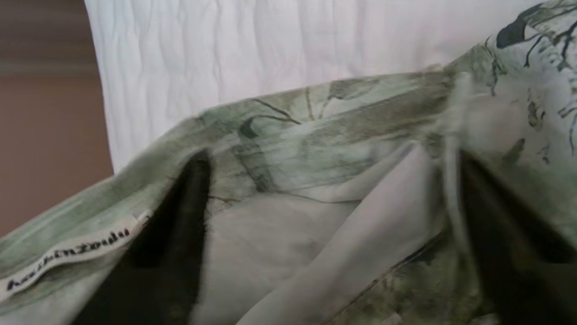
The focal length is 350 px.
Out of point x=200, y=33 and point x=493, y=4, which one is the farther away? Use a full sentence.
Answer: Between point x=200, y=33 and point x=493, y=4, the greater distance from the camera belongs to point x=200, y=33.
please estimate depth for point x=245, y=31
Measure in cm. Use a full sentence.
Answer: The z-distance from the camera to point x=245, y=31 is 32.2 cm.
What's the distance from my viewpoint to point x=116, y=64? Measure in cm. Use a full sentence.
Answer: The depth of point x=116, y=64 is 58.1 cm.
